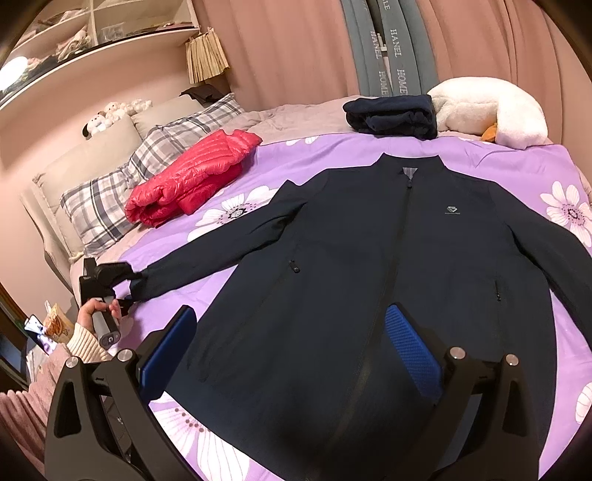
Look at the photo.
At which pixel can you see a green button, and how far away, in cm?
The camera can't see the green button from here.

Who's farther from the camera here, the navy jacket at pixel x=388, y=259 or the point at x=324, y=317? Reply in plain English.
Looks like the navy jacket at pixel x=388, y=259.

Camera-to-point at x=290, y=272 range? [cm] Reply in plain English.
It's about 34.8 cm away.

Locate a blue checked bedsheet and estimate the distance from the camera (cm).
There isn't a blue checked bedsheet in this view.

